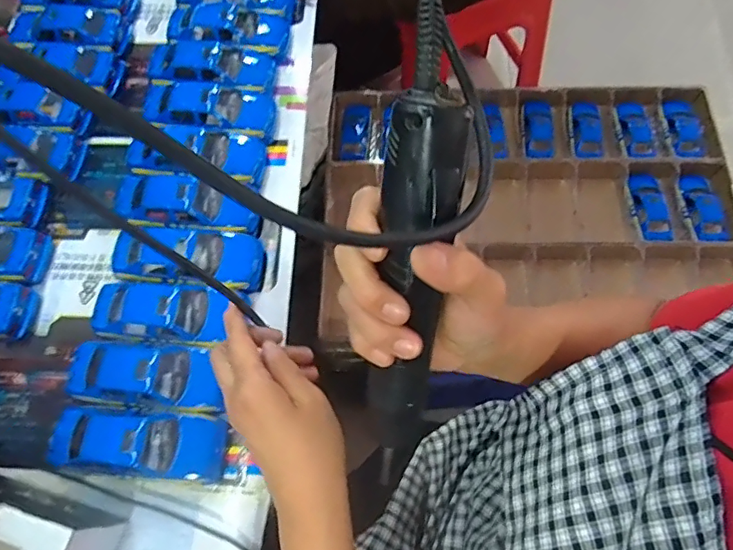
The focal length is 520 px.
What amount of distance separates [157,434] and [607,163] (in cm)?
77.6

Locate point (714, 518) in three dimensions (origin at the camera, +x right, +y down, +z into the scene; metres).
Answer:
(0.145, 0.101, 0.216)

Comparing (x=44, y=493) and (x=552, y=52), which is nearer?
(x=44, y=493)

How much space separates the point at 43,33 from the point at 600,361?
2.025 feet

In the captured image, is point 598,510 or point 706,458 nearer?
point 706,458

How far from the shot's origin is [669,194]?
83.4 cm

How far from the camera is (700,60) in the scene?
59.50 inches

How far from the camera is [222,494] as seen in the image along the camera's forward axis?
0.41 m

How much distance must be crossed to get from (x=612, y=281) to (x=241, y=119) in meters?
0.62

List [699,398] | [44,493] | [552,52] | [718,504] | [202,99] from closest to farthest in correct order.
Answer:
[718,504]
[699,398]
[44,493]
[202,99]
[552,52]

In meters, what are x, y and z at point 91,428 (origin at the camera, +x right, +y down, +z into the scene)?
(-0.211, 0.118, 0.398)

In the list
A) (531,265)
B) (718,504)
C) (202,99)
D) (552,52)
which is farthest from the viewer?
(552,52)

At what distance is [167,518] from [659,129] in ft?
3.04

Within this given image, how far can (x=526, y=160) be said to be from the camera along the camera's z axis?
860 mm

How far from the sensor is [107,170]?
518mm

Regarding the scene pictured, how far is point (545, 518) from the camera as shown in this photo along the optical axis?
0.940 feet

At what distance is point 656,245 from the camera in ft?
2.66

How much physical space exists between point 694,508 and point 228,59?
532 mm

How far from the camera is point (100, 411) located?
39.8cm

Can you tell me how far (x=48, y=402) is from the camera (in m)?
0.44

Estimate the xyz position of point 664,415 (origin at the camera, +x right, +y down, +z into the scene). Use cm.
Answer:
(15.1, 7.1, 26.2)

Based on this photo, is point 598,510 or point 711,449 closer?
point 711,449

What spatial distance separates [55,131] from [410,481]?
1.576ft
